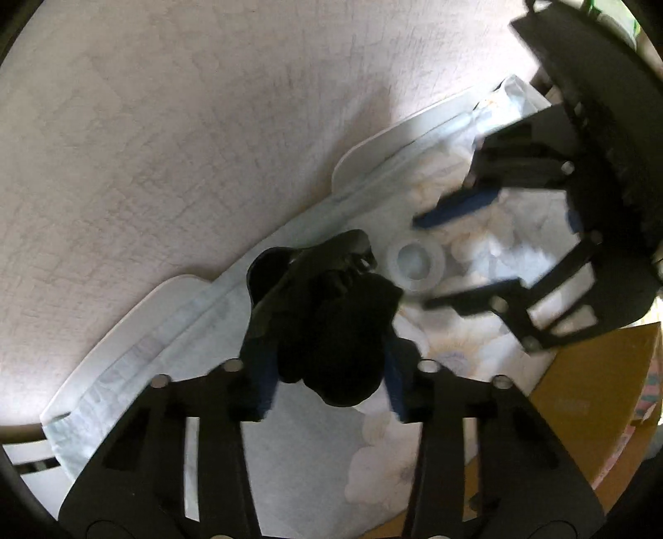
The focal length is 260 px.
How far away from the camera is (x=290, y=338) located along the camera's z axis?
102 millimetres

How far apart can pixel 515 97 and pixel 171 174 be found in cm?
33.5

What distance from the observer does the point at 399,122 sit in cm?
14.1

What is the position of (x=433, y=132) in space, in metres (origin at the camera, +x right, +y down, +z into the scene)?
(0.082, -0.105, 0.173)

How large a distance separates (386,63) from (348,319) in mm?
120

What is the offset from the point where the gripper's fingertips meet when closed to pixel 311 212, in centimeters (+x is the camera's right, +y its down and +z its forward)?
(-1.3, -6.8, 3.5)

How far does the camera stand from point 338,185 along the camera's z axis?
164 mm

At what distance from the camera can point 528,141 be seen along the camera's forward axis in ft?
0.350

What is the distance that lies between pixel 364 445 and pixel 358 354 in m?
0.079

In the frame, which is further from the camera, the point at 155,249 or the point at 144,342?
the point at 144,342

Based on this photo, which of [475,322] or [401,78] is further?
[475,322]

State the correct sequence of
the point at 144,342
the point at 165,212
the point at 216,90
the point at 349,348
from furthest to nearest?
the point at 144,342
the point at 349,348
the point at 165,212
the point at 216,90

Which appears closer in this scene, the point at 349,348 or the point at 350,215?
the point at 349,348

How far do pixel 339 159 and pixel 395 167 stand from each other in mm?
54

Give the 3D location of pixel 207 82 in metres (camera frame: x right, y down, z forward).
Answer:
(-0.036, -0.053, 0.054)

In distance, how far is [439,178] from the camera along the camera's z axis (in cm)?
17.0

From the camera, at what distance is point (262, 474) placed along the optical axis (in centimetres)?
11.9

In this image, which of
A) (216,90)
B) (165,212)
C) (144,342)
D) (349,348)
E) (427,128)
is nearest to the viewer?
(216,90)

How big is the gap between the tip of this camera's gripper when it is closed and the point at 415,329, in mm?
55

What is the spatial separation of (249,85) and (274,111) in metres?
0.018

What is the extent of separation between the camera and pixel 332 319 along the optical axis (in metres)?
0.110

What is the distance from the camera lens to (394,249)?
0.160m

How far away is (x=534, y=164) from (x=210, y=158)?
0.550 ft

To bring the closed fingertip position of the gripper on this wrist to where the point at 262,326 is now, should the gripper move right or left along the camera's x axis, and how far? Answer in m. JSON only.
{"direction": "left", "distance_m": 0.029}

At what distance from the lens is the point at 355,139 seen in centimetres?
13.2

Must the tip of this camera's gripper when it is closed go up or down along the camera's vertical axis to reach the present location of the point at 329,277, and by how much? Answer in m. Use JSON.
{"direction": "up", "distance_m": 0.028}

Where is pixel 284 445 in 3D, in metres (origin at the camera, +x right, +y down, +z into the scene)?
(-0.029, 0.114, 0.127)
